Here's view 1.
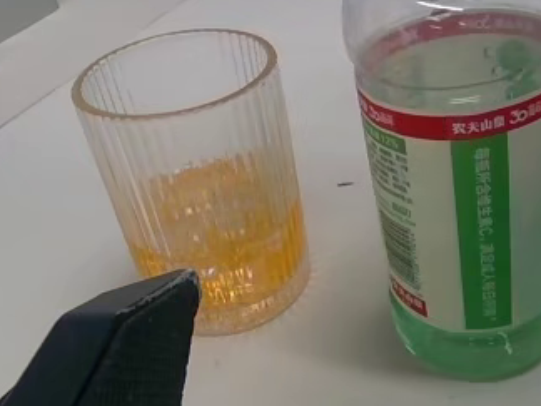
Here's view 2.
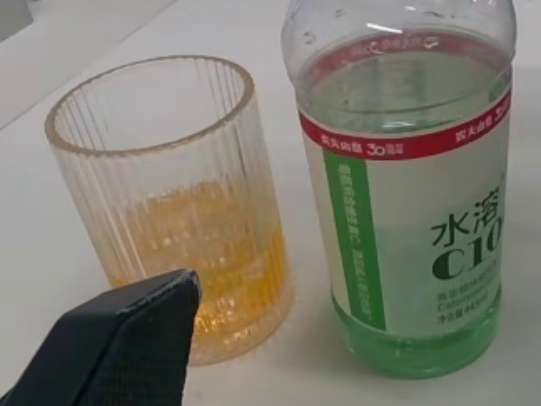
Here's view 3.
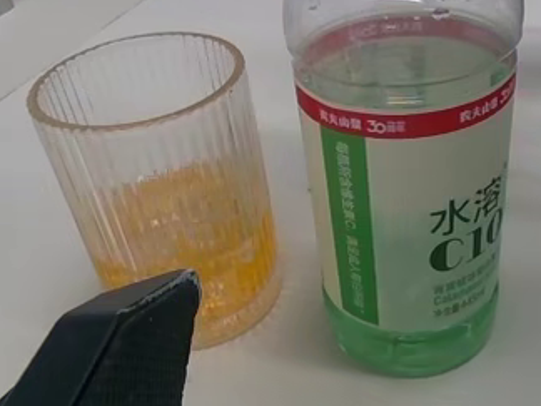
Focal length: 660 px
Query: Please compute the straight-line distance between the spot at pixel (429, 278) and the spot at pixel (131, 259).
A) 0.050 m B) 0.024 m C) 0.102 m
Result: C
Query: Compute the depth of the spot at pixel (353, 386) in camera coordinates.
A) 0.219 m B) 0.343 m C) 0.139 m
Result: A
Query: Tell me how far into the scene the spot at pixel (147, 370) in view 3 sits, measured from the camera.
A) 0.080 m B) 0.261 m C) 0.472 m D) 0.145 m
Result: A
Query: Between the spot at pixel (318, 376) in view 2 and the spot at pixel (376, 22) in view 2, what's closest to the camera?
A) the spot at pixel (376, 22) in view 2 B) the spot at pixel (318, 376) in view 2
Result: A
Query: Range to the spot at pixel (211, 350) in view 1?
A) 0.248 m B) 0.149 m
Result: A
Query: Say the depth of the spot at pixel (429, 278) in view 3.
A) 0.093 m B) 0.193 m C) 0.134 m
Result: B
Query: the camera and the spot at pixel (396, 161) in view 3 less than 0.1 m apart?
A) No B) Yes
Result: A
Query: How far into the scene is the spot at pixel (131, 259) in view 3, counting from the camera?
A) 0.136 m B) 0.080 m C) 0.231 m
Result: C
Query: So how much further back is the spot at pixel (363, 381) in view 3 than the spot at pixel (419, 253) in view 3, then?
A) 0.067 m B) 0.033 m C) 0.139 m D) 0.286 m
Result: B
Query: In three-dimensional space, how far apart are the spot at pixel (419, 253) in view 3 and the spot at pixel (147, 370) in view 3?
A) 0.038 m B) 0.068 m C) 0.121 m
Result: C
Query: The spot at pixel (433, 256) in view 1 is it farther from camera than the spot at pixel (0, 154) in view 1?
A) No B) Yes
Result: A
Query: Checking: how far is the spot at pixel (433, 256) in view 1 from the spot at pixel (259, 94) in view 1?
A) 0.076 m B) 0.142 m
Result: A
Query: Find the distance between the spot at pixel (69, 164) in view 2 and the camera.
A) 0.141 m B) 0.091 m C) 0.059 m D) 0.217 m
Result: D
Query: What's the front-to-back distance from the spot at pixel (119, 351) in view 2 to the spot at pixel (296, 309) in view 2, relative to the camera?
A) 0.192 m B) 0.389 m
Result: A
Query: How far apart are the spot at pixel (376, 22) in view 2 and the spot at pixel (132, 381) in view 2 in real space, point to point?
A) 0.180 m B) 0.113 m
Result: B
